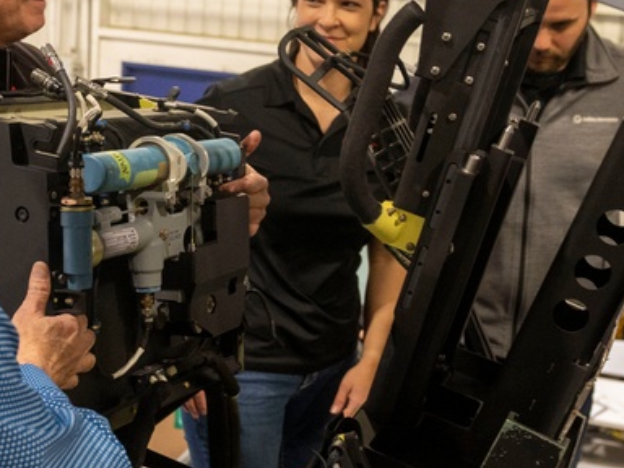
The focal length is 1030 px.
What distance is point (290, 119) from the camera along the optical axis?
276 centimetres

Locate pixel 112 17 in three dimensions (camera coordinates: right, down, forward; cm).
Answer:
(-154, -168, 795)

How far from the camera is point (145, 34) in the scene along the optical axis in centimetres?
786

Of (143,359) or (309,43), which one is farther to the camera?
(309,43)

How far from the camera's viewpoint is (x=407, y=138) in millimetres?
1708

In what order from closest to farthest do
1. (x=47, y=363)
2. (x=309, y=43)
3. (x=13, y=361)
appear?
(x=13, y=361), (x=47, y=363), (x=309, y=43)

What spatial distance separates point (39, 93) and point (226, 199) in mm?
377

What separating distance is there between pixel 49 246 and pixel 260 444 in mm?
1561

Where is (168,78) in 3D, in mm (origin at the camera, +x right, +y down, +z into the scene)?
(-1100, -1182, 7870)

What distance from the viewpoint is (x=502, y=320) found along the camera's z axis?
9.62ft

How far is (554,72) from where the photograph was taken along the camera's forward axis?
2.90 meters

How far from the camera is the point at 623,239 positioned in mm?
1437

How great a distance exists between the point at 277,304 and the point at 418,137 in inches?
53.7

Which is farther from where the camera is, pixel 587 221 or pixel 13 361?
pixel 587 221

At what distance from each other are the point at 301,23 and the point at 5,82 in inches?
36.7

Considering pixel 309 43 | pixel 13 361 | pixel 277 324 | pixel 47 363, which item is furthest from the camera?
pixel 277 324

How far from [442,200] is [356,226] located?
132 cm

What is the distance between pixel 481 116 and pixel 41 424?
2.53ft

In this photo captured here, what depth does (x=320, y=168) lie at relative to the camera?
2.75 meters

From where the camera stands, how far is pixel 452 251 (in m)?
1.51

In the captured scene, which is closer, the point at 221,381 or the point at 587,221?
the point at 587,221

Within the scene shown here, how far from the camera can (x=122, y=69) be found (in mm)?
7953

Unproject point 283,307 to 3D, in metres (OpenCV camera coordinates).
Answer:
(-0.08, 0.20, 2.84)
